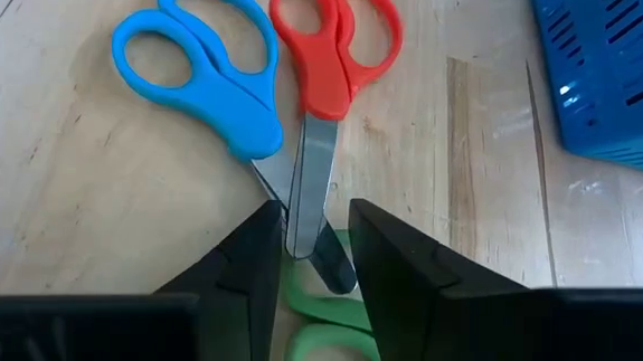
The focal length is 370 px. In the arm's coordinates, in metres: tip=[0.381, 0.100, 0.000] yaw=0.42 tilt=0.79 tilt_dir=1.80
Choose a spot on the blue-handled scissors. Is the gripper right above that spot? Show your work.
Blue-handled scissors: at (207, 76)
Going straight down, the gripper lands at: (321, 223)
Offset right in the picture ≈ -0.038 m
Offset up in the picture ≈ 0.047 m
Picture right, in the arm's axes = (cos(yaw), sin(yaw)) = (cos(0.42), sin(0.42)) = (0.913, 0.408)
Picture up, in the arm's axes = (-sin(yaw), cos(yaw)) = (-0.408, 0.913)
Move = offset right * picture right + offset up * picture up = -0.038 * (0.913, 0.408) + 0.047 * (-0.408, 0.913) = (-0.054, 0.027) m
Target = tip + move = (0.381, 0.100) + (-0.054, 0.027) = (0.327, 0.127) m
Length of the move = sqrt((-0.054)^2 + 0.027^2) = 0.060 m
Lined up (within 0.02 m)? 0.060 >= 0.02, so no
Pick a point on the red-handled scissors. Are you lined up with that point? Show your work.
Red-handled scissors: at (331, 49)
Going straight down, the gripper lands at: (321, 223)
Offset right in the picture ≈ 0.005 m
Offset up in the picture ≈ 0.066 m
Picture right, in the arm's axes = (cos(yaw), sin(yaw)) = (cos(0.42), sin(0.42)) = (0.913, 0.408)
Picture up, in the arm's axes = (-sin(yaw), cos(yaw)) = (-0.408, 0.913)
Move = offset right * picture right + offset up * picture up = 0.005 * (0.913, 0.408) + 0.066 * (-0.408, 0.913) = (-0.022, 0.062) m
Target = tip + move = (0.381, 0.100) + (-0.022, 0.062) = (0.359, 0.162) m
Length of the move = sqrt((-0.022)^2 + 0.062^2) = 0.066 m
Lined up (within 0.02 m)? 0.066 >= 0.02, so no
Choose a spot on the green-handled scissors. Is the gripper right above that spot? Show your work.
Green-handled scissors: at (323, 316)
Going straight down, the gripper lands at: (321, 223)
Offset right in the picture ≈ 0.001 m
Offset up in the picture ≈ -0.027 m
Picture right, in the arm's axes = (cos(yaw), sin(yaw)) = (cos(0.42), sin(0.42)) = (0.913, 0.408)
Picture up, in the arm's axes = (-sin(yaw), cos(yaw)) = (-0.408, 0.913)
Move = offset right * picture right + offset up * picture up = 0.001 * (0.913, 0.408) + (-0.027) * (-0.408, 0.913) = (0.012, -0.024) m
Target = tip + move = (0.381, 0.100) + (0.012, -0.024) = (0.393, 0.076) m
Length of the move = sqrt(0.012^2 + (-0.024)^2) = 0.027 m
Lined up (within 0.02 m)? 0.027 >= 0.02, so no
